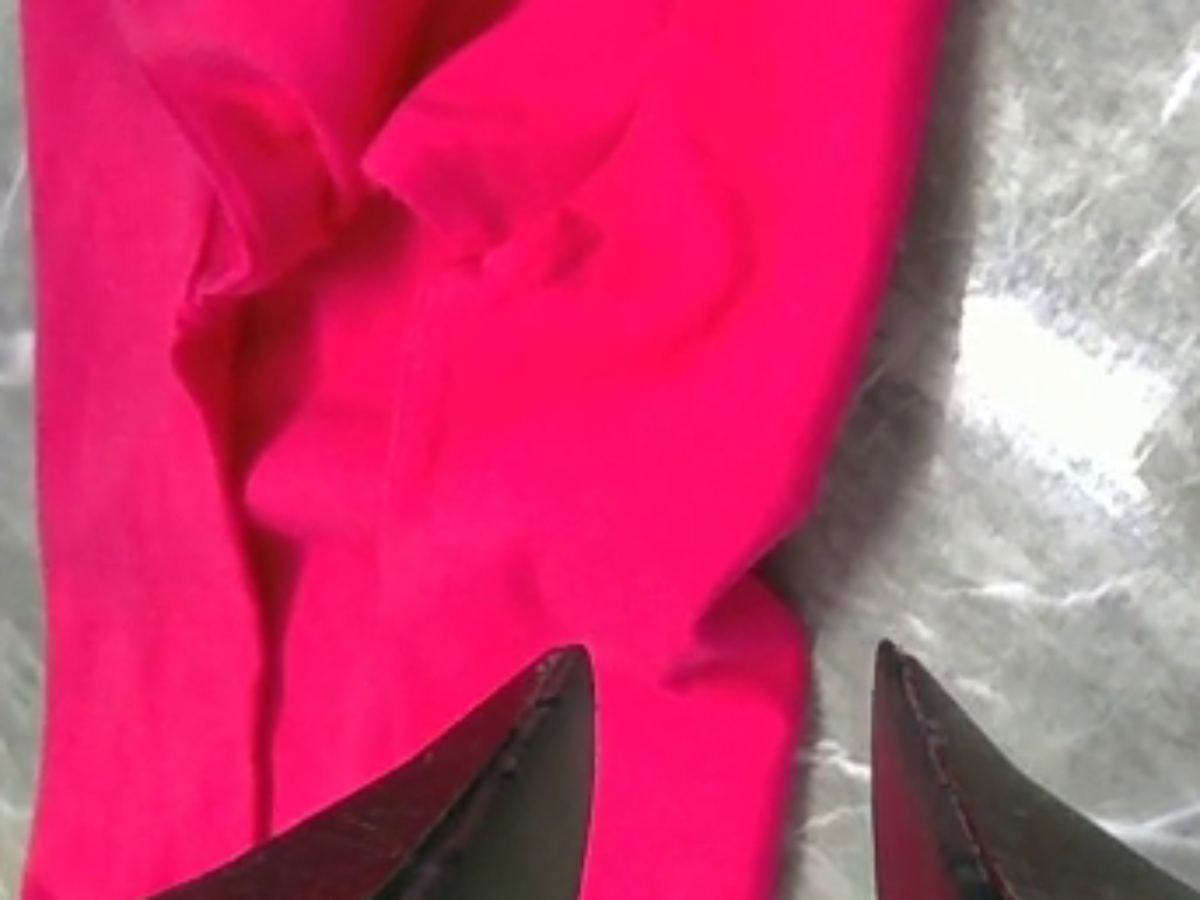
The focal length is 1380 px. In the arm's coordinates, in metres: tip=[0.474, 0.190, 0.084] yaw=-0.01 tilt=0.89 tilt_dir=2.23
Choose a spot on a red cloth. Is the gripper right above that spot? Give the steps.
Red cloth: pixel (488, 19)
Where the gripper would land: (1021, 558)
Error right in the picture ≈ -0.091 m
Error up in the picture ≈ 0.080 m
Picture right, in the arm's axes = (cos(yaw), sin(yaw)) = (cos(-0.01), sin(-0.01)) = (1.000, -0.010)
Picture up, in the arm's axes = (-sin(yaw), cos(yaw)) = (0.010, 1.000)
Move = error right × picture right + error up × picture up = -0.091 × (1.000, -0.010) + 0.080 × (0.010, 1.000) = (-0.090, 0.081) m
Target = tip + move = (0.474, 0.190) + (-0.090, 0.081) = (0.384, 0.271) m
Distance to move = √((-0.090)² + 0.081²) = 0.121 m
Lined up (within 0.02 m)? 0.121 ≥ 0.02, so no
